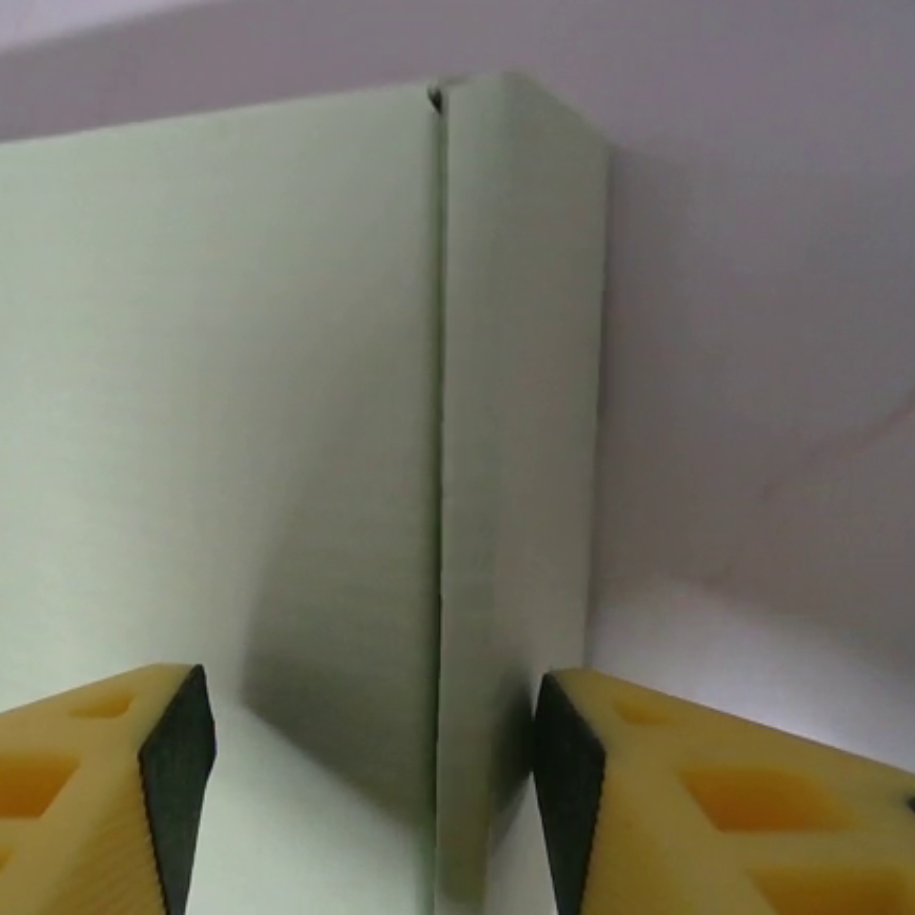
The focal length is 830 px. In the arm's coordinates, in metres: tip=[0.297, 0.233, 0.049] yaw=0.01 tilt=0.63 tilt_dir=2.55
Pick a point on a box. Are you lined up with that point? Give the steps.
Box: at (226, 393)
Where the gripper would land if lowered straight down: (372, 705)
Offset right in the picture ≈ -0.016 m
Offset up in the picture ≈ 0.035 m
Picture right, in the arm's axes = (cos(yaw), sin(yaw)) = (cos(0.01), sin(0.01)) = (1.000, 0.010)
Picture up, in the arm's axes = (-sin(yaw), cos(yaw)) = (-0.010, 1.000)
Move = offset right × picture right + offset up × picture up = -0.016 × (1.000, 0.010) + 0.035 × (-0.010, 1.000) = (-0.016, 0.035) m
New position = tip + move = (0.297, 0.233) + (-0.016, 0.035) = (0.281, 0.268) m
Distance to move = √((-0.016)² + 0.035²) = 0.038 m
Lined up (within 0.02 m)? 0.038 ≥ 0.02, so no
